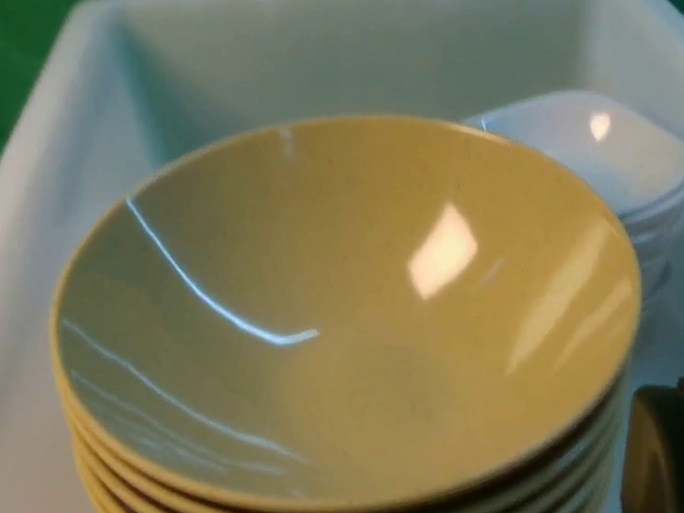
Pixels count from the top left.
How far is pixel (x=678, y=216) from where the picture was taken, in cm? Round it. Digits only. 43
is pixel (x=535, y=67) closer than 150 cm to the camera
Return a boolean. True
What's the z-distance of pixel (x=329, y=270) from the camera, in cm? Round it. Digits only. 40
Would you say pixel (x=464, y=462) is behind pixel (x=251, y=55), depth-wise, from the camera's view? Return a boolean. False
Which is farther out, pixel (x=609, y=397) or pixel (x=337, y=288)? pixel (x=337, y=288)
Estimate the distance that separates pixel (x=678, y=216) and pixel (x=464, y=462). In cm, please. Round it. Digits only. 20
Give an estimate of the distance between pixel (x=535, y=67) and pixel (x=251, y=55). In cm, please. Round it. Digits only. 21
